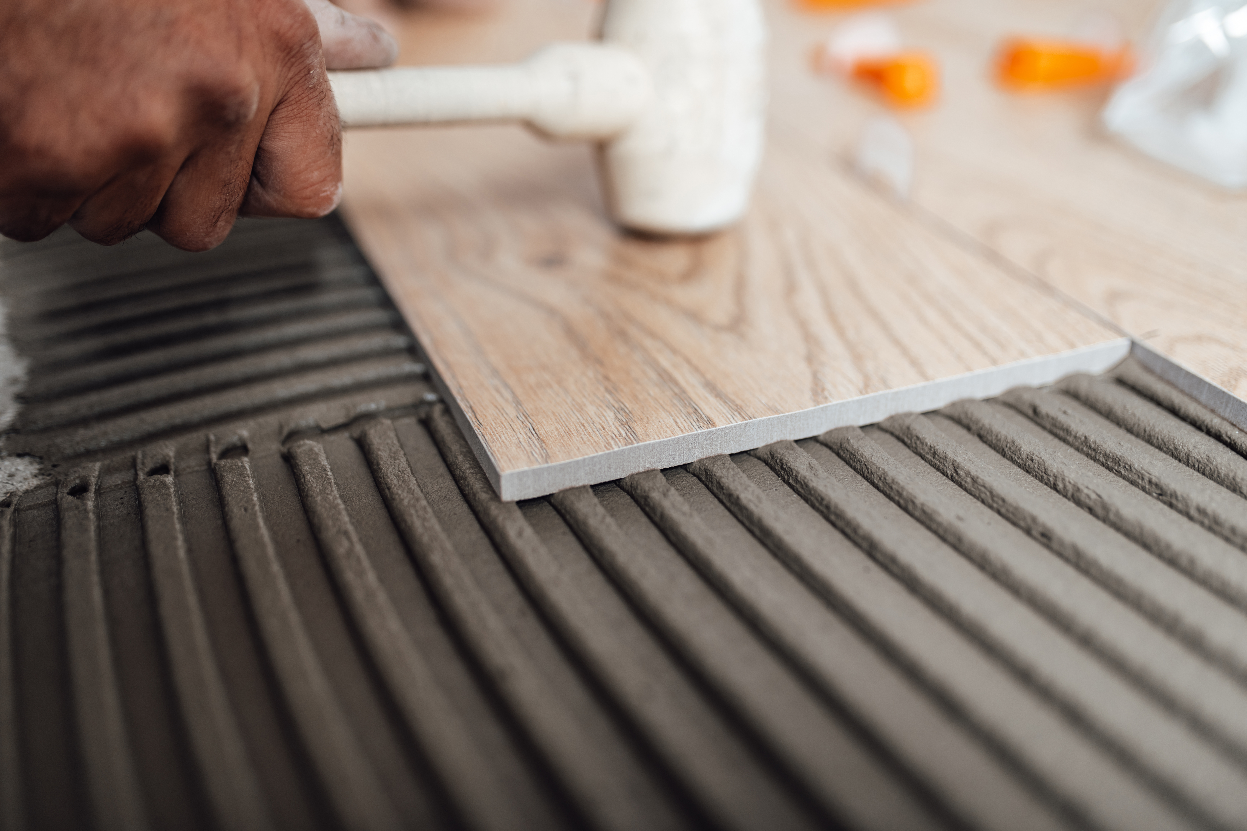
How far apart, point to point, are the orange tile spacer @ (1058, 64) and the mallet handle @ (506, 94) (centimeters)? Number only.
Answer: 42.1
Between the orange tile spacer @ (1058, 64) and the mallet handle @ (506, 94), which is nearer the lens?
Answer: mallet handle
